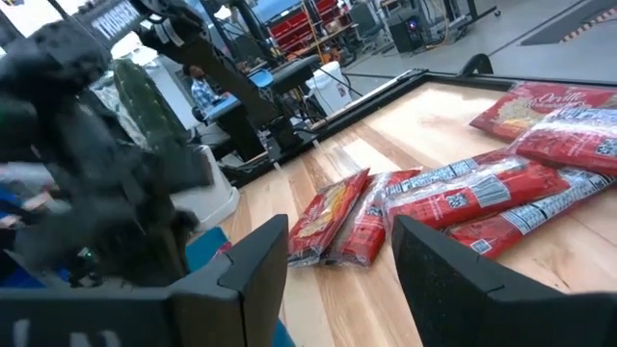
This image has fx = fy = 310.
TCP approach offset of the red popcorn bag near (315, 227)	246 mm
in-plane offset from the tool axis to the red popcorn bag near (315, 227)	left 6 mm; down 143 mm
